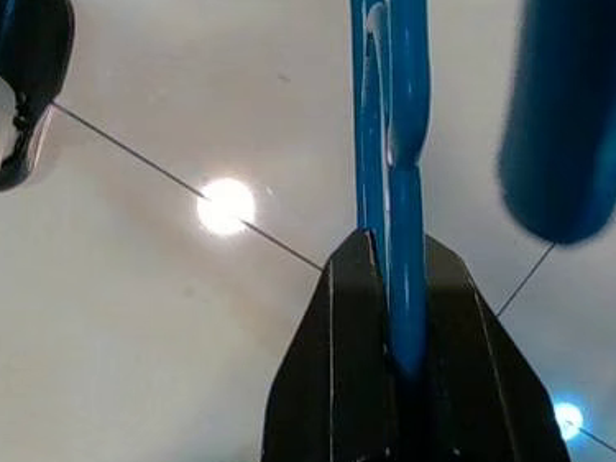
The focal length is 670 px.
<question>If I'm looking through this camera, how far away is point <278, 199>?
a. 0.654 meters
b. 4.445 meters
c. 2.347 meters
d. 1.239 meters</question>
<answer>a</answer>
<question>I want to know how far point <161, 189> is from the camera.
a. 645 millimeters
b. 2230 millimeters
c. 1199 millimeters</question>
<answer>a</answer>
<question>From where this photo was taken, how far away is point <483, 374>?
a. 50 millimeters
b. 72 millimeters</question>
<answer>b</answer>
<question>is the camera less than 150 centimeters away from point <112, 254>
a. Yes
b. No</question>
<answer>a</answer>
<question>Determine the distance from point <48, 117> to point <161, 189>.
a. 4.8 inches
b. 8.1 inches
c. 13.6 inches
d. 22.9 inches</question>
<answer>a</answer>
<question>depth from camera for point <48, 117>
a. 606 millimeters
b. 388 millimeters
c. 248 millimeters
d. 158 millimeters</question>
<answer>a</answer>
